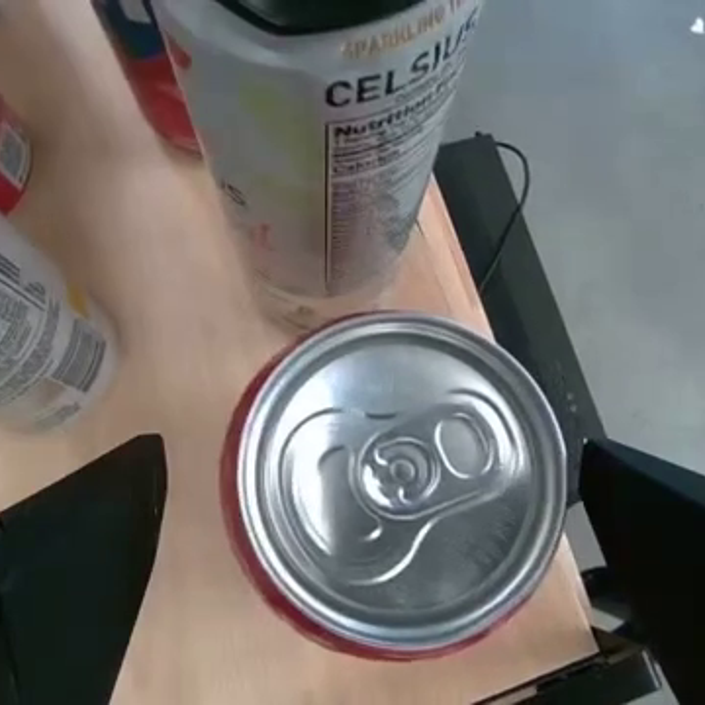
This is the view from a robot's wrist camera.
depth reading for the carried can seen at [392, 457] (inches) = 4
